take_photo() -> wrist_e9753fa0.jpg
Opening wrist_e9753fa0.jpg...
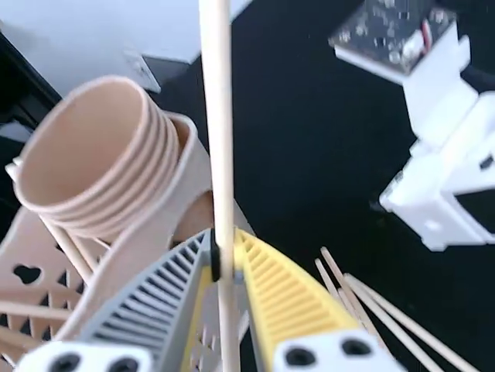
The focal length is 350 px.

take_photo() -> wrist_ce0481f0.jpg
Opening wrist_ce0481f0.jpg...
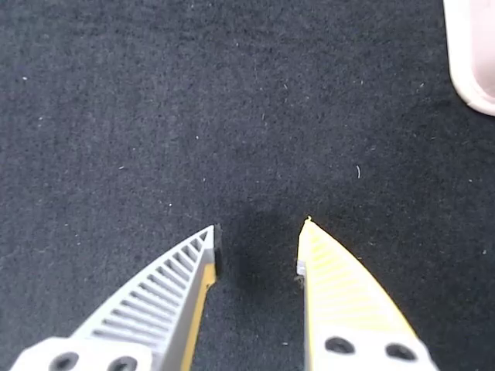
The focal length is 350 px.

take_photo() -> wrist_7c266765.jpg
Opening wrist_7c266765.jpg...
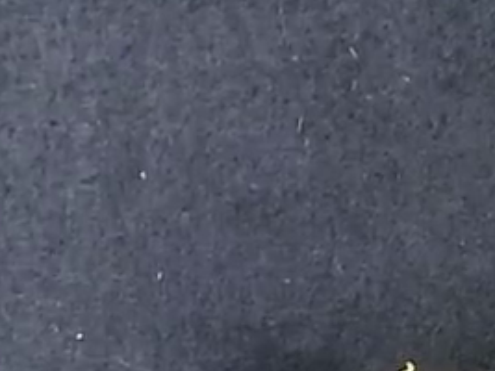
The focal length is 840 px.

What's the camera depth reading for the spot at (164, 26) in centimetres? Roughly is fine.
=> 16 cm
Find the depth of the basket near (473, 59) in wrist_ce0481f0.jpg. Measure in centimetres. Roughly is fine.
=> 14 cm
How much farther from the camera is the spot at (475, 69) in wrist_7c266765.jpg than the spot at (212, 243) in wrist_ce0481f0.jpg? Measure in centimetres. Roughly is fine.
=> 4 cm
